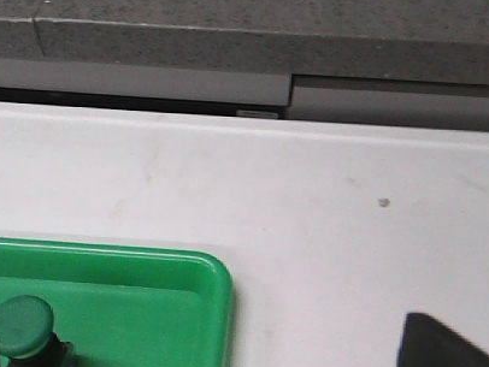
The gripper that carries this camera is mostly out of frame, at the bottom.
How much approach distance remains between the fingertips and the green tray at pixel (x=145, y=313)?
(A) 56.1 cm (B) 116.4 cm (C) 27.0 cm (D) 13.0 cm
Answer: (C)
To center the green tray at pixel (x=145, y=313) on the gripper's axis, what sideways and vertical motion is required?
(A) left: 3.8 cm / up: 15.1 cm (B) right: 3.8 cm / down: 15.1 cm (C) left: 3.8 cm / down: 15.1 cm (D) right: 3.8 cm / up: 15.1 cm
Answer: (C)
